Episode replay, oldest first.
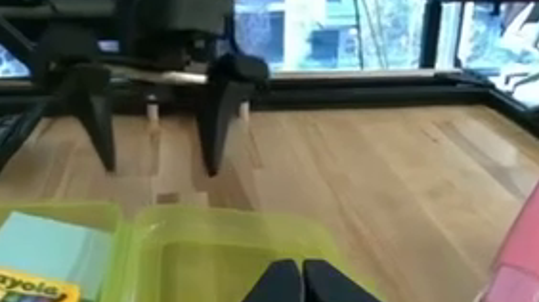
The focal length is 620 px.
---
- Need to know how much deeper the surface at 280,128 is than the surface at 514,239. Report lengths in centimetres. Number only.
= 34.0
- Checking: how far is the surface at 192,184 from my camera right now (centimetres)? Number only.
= 56.5
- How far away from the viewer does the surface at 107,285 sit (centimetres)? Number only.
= 35.1
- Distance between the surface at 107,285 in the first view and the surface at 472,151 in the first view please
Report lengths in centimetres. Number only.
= 44.6
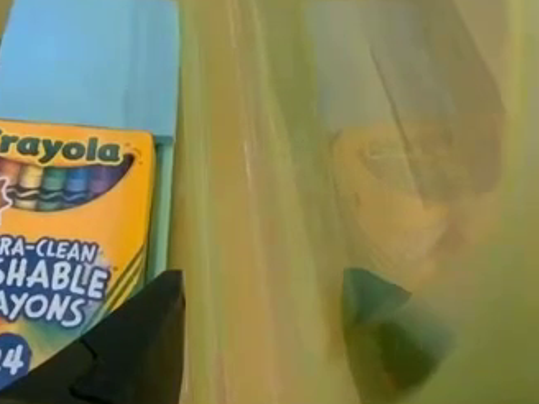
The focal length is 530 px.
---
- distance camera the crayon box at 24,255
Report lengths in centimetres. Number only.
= 15.3
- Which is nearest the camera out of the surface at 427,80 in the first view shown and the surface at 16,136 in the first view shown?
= surface at 16,136 in the first view shown
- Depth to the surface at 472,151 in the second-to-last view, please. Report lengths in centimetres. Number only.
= 66.3
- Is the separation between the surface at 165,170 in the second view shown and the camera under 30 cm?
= Yes
